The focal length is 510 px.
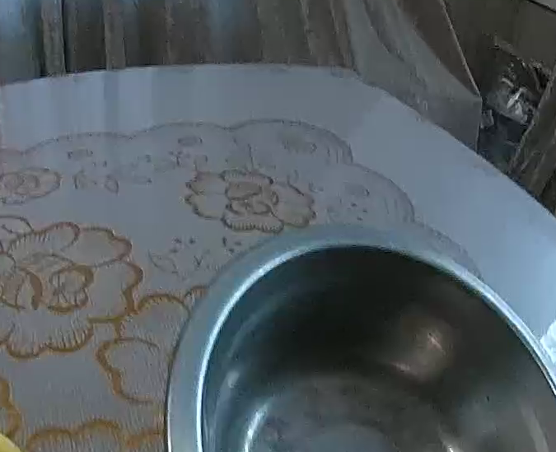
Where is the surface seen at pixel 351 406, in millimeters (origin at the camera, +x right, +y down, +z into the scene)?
(32, 73, 200)

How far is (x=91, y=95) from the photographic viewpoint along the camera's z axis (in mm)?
517

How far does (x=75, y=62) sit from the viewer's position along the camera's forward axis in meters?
1.546

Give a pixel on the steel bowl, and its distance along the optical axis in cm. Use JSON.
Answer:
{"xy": [371, 435], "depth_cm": 19.5}

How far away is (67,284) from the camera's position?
262mm

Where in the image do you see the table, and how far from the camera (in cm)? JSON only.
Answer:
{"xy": [426, 156], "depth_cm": 50.7}

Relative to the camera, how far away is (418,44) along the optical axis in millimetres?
1746

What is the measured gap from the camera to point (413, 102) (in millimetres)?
1761

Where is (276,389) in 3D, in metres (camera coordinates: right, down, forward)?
(0.000, 0.064, 0.191)

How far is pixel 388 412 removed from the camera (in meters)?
0.202

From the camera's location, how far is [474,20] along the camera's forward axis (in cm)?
226.5

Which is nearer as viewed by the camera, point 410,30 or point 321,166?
point 321,166

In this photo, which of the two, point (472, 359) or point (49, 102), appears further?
point (49, 102)

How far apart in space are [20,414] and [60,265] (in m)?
0.107

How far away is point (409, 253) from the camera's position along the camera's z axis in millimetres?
199

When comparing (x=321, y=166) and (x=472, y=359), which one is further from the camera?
(x=321, y=166)

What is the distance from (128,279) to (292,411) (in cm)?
12.9

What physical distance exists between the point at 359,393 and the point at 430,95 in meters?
1.761

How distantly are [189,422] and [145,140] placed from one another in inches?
13.43
